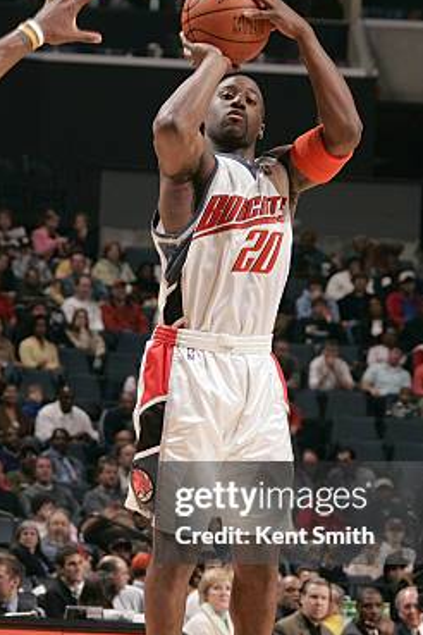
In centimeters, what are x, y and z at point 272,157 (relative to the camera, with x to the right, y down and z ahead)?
(21, -56, 713)

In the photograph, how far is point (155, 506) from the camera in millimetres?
6735

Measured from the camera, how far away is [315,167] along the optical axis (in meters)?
7.05

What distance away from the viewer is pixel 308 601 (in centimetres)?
1430

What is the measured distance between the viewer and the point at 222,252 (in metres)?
6.75

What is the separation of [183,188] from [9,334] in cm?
1408

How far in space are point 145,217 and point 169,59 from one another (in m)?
2.64

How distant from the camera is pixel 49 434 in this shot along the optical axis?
61.7 ft

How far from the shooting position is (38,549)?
1531 cm

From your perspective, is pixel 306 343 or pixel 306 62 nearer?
pixel 306 62

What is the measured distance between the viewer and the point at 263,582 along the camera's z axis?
22.4 ft

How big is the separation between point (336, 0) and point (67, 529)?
18521 mm

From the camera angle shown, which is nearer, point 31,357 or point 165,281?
point 165,281

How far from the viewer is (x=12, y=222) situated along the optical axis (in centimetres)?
2520

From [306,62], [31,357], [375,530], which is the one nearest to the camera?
[306,62]

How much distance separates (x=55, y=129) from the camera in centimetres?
2879

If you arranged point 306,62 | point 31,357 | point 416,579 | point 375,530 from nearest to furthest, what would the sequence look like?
point 306,62, point 416,579, point 375,530, point 31,357

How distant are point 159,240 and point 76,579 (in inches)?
305

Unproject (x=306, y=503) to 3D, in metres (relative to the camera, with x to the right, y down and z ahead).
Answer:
(0.84, 1.63, 17.79)

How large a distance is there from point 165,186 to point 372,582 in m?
9.80

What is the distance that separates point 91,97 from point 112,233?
236 centimetres

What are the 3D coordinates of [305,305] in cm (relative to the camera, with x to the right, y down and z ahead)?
(107, -14, 2319)

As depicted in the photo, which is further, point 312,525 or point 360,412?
point 360,412
